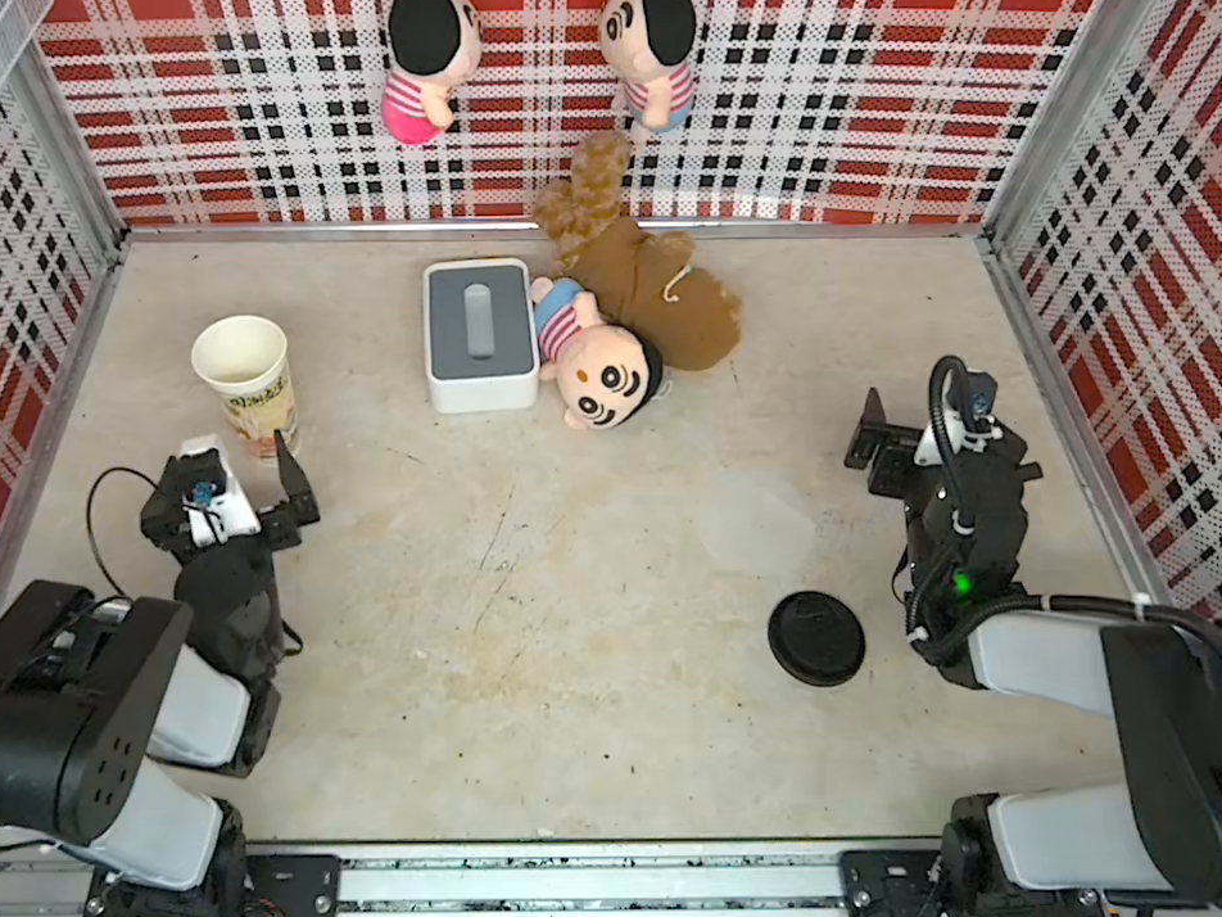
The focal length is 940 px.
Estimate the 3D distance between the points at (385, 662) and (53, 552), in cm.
36.7
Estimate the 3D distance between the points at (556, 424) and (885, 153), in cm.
56.7
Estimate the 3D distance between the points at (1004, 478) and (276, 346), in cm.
64.1
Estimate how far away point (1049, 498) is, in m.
0.993
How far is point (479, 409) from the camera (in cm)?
104.9
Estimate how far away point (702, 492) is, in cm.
101.5
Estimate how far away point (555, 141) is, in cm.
120.5
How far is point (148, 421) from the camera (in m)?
1.063
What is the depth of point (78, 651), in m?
0.535
